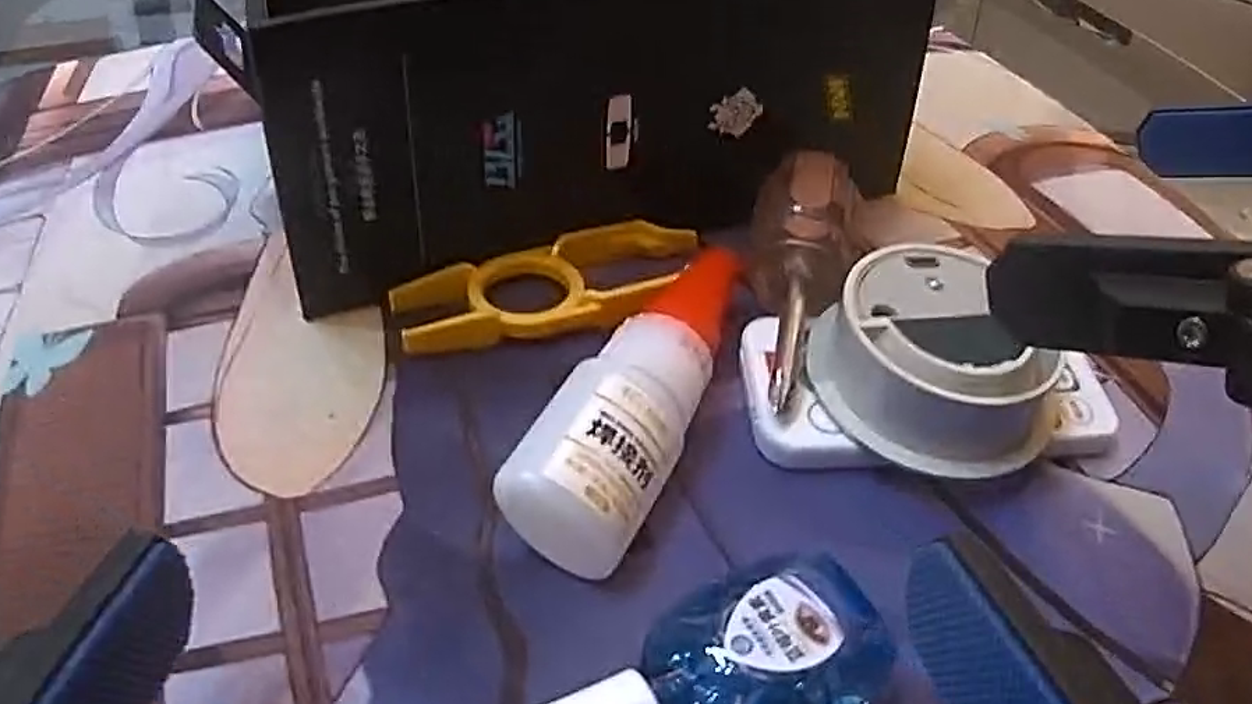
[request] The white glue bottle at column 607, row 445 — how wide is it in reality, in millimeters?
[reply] 24
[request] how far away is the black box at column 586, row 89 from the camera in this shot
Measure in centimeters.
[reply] 19.0
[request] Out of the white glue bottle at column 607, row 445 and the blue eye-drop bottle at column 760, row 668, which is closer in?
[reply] blue eye-drop bottle
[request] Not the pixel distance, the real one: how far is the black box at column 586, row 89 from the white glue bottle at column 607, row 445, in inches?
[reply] 3.4
